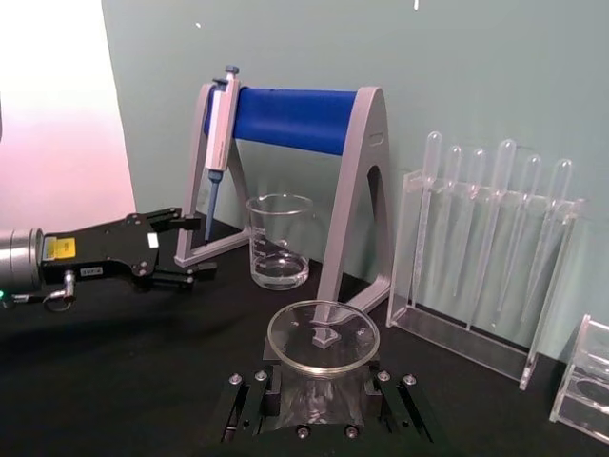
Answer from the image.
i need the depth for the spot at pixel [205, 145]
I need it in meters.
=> around 0.552 m
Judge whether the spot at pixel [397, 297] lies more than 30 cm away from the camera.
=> yes
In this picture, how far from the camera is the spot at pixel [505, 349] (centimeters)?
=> around 40.8 cm
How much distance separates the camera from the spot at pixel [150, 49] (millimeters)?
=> around 800 mm
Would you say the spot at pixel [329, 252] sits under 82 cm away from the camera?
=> yes
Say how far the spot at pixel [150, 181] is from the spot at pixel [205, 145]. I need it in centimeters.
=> around 49.2 cm
